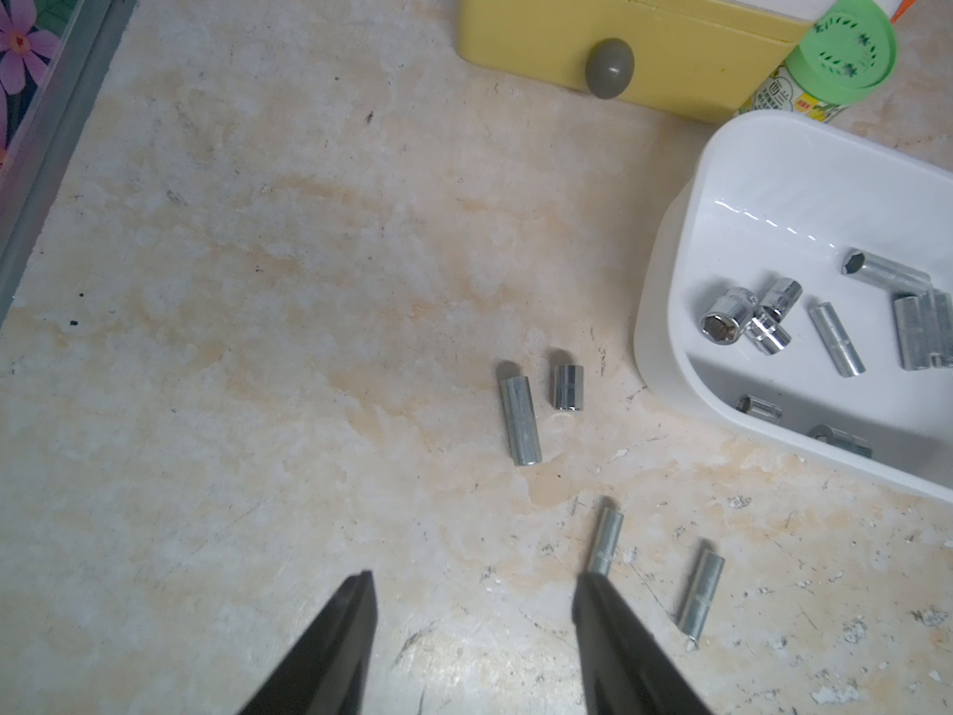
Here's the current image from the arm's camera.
> What left-right shift would put the TCP in line with the green-lidded bottle at pixel [845, 49]?
right by 8.7 in
> Estimate the vertical offset, in the gripper frame, from the end-effector axis to the green-lidded bottle at pixel [845, 49].
up by 5.4 in
> how far in front of the tool tip is the green-lidded bottle at pixel [845, 49], along the approach
9.4 in
